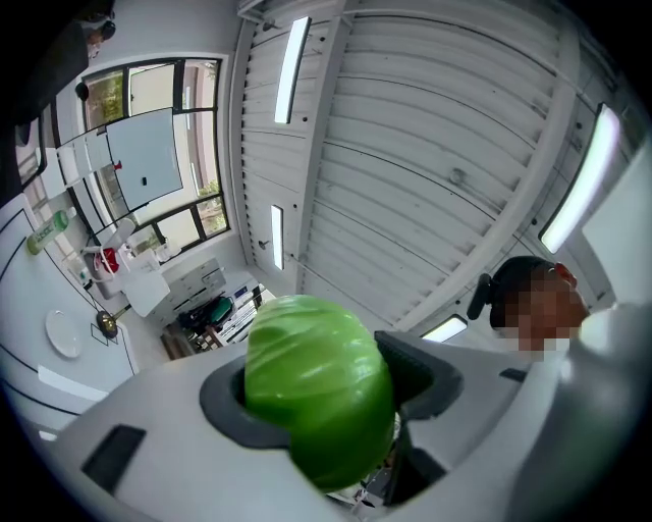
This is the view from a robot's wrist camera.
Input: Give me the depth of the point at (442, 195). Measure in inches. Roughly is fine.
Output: 43
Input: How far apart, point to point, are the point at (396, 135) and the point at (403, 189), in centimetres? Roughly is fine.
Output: 49
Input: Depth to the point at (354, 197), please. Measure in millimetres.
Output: 1599
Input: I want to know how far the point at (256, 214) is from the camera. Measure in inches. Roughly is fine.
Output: 115
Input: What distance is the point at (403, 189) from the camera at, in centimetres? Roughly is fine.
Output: 127
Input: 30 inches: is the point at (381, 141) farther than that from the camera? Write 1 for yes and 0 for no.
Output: 1
